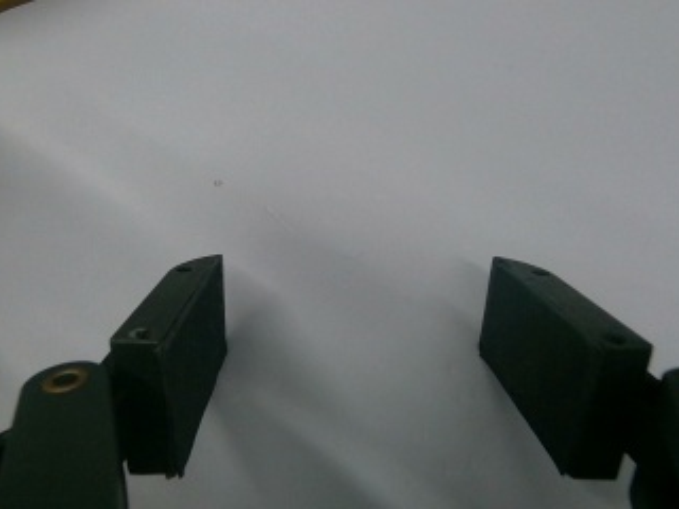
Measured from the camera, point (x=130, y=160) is 0.130 metres away.
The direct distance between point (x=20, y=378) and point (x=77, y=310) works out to 0.019 metres.
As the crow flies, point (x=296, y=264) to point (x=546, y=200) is 0.071 metres.
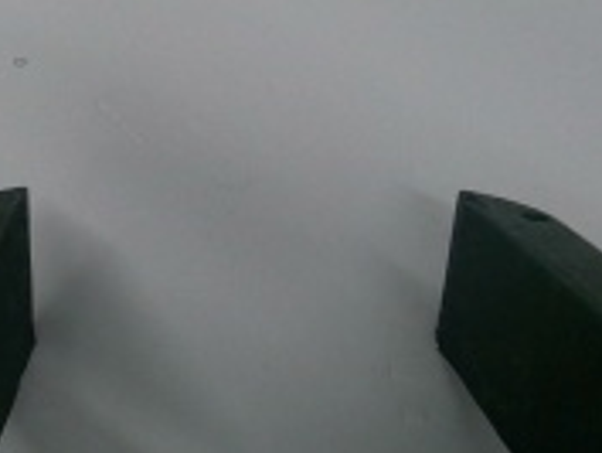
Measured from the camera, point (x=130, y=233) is 0.110 metres away.
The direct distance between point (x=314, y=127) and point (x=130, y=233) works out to 0.035 metres.
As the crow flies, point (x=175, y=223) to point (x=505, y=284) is 0.049 metres.
